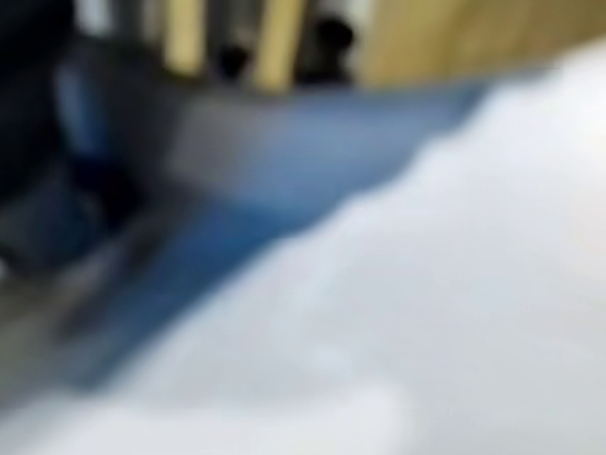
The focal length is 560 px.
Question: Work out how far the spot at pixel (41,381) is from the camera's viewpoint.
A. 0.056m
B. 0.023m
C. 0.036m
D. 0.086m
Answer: D

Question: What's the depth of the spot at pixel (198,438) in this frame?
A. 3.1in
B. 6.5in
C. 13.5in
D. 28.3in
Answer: A

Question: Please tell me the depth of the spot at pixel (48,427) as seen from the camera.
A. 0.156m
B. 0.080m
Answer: B

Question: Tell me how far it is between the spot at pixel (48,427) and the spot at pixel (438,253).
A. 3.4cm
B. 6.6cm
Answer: B

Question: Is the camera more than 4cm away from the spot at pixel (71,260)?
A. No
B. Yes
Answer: B

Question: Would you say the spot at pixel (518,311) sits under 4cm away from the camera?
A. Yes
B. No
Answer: B

